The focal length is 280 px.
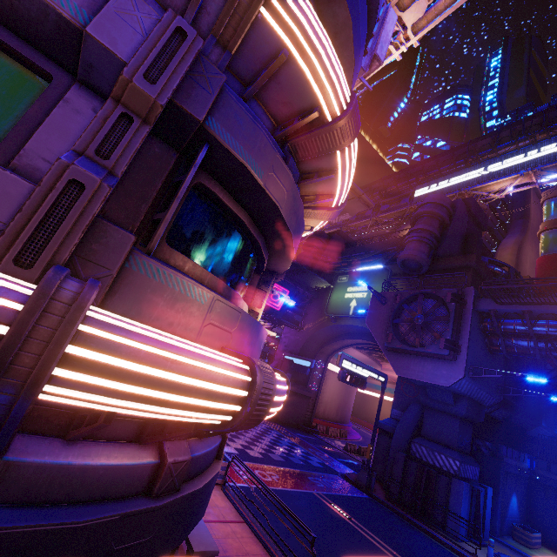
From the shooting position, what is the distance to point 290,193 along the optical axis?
461cm

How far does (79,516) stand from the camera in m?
2.49

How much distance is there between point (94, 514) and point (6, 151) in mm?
3523

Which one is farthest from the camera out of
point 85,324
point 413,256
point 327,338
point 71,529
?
point 327,338

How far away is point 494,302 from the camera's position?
16234mm

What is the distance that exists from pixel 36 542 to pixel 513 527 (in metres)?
26.9

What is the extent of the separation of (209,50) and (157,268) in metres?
2.75

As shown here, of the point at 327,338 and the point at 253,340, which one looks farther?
the point at 327,338

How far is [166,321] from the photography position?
296 cm

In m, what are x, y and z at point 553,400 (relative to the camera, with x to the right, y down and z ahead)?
(24.57, 10.94, 24.92)

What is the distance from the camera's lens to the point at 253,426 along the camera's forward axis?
3.41m

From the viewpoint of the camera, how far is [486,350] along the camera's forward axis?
17.5m

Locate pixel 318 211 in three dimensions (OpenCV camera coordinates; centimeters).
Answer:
(96, -161, 672)

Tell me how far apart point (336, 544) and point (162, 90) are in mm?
14202

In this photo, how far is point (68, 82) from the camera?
3000 mm

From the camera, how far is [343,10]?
5629 mm

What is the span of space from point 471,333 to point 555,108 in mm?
39484

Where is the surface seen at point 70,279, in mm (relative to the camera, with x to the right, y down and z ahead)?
(-1518, 10, 2037)

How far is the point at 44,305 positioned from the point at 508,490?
27.7 metres

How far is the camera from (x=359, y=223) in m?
61.0

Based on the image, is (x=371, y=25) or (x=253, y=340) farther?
(x=371, y=25)

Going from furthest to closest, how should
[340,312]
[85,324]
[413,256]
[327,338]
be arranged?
[327,338], [340,312], [413,256], [85,324]
